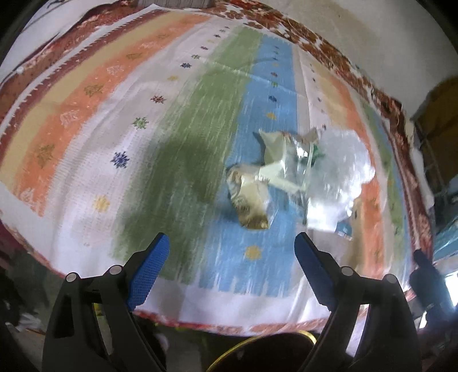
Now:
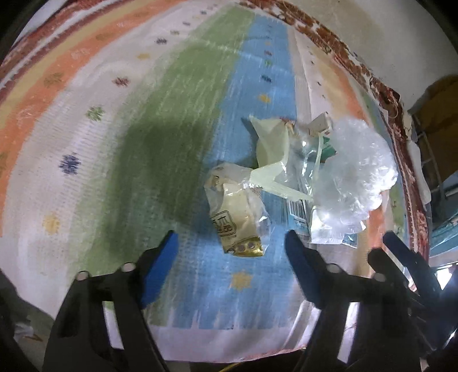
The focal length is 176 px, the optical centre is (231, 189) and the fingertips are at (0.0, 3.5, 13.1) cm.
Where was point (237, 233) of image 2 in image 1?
[250, 211]
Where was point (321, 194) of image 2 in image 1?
[314, 188]
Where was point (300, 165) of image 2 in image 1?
[296, 166]
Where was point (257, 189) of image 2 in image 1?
[264, 181]
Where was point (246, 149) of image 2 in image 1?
[257, 154]
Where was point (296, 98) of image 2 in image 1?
[297, 113]
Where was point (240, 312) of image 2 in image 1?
[251, 279]
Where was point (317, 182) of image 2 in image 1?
[309, 178]
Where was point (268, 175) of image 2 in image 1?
[272, 171]
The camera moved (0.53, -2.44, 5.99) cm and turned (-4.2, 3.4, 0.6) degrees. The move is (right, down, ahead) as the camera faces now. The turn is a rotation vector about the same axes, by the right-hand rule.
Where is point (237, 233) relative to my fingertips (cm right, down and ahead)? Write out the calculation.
Match in image 1: (250, 211)
Lens distortion: small
Corrected for the turn = (250, 211) rotated by (4.2, -3.4, -0.6) degrees = (240, 198)
Shift in y = 198 − 233 = -35 px
Pixels from centre = 198 − 189 = 9 px
Depth = (focal length × move down − pixels from centre × move ahead) / shift = (176 × (-2.44) − 9 × 5.99) / (-35) = (-429.44 − 53.91) / (-35) = -483.35 / (-35) = 13.8 cm
Right of the camera = (x − centre x) × depth / focal length = (237 − 231) × 13.8 / 176 = 0.5 cm
Down from the camera = (y − centre y) × depth / focal length = (233 − 189) × 13.8 / 176 = 3.5 cm
Offset = (right, down, depth) − fingertips = (0.5, 3.5, 13.8) − (0.0, 3.5, 13.1) = (0.5, 0.0, 0.7) cm
Between the fingers? maybe
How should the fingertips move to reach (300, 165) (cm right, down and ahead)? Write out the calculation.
Match in image 1: (296, 166)
Lens distortion: small
Corrected for the turn = (296, 166) rotated by (4.2, -3.4, -0.6) degrees = (285, 153)
Shift in x = 285 − 300 = -15 px
Pixels from centre = 285 − 231 = 54 px
Depth = (focal length × move right − pixels from centre × move ahead) / shift = (176 × 0.53 − 54 × 5.99) / (-15) = (93.28 − 323.46) / (-15) = -230.18 / (-15) = 15.3 cm
Right of the camera ≈ 6.3 cm
Down from the camera ≈ -2.2 cm
Offset = (right, down, depth) − fingertips = (6.3, -2.2, 15.3) − (0.0, 3.5, 13.1) = (6.3, -5.7, 2.2) cm
Between the fingers? no
